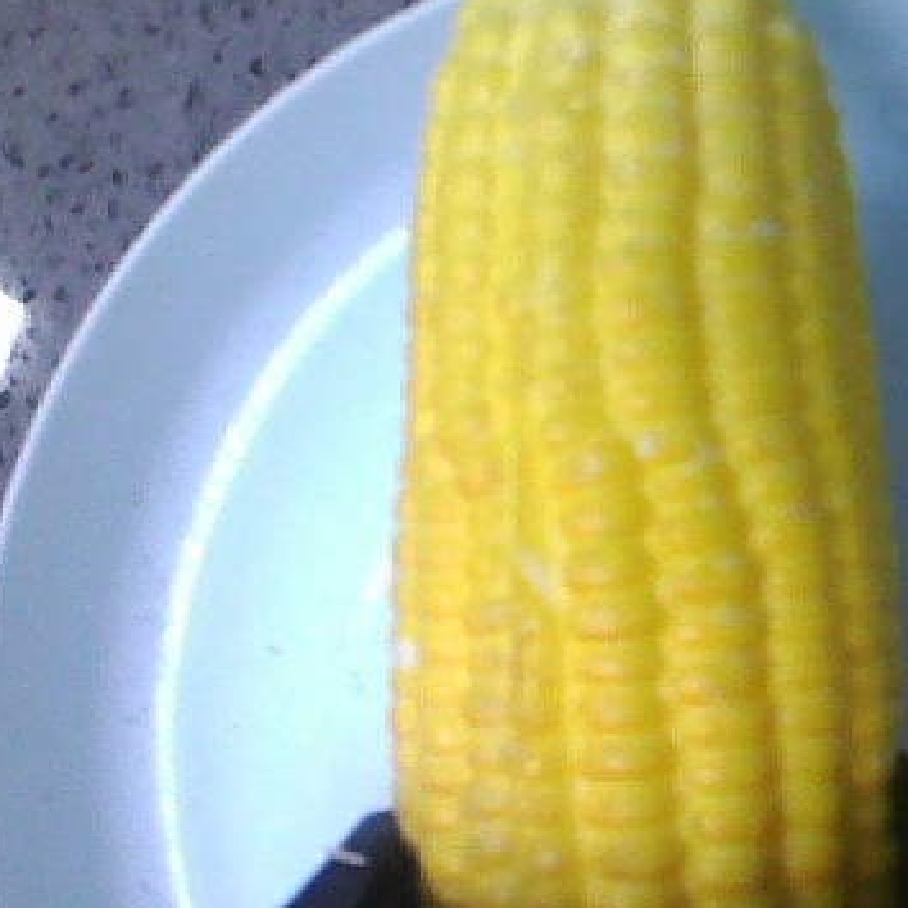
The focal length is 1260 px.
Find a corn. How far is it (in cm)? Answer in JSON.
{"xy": [647, 681], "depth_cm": 10.6}
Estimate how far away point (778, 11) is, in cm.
11.7
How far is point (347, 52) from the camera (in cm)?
14.8
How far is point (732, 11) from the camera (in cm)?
11.5
